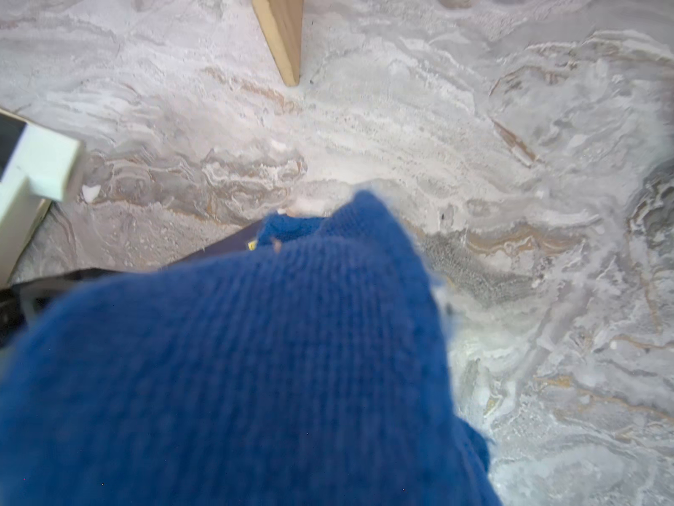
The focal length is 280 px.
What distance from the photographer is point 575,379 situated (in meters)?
0.207

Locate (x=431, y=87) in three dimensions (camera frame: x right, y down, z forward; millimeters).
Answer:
(90, -147, 268)

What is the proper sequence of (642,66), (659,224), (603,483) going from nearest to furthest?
1. (603,483)
2. (659,224)
3. (642,66)

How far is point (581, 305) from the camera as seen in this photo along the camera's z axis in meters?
0.216

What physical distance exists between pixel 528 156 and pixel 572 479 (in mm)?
228

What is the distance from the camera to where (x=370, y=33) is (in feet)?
0.946

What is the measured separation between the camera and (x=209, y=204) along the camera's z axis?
27.3 cm

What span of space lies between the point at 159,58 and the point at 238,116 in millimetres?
129

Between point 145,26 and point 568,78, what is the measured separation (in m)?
0.453

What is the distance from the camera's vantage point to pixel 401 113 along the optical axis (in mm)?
267

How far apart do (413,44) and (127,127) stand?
1.022 feet

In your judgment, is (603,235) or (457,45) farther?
(457,45)

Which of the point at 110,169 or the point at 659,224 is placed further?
the point at 110,169

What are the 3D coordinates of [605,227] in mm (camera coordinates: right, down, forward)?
(214, -19, 224)

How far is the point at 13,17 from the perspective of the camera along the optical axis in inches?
14.38

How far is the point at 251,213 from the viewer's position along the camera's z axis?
266 mm

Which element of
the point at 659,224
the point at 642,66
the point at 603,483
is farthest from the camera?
the point at 642,66

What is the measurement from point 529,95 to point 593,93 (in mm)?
52

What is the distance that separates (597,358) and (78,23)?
627 millimetres

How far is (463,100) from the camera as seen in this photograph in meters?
0.261

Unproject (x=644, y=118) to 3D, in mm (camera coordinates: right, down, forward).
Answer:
(260, -106, 236)

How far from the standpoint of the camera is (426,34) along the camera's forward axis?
0.280 m

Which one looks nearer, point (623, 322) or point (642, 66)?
point (623, 322)
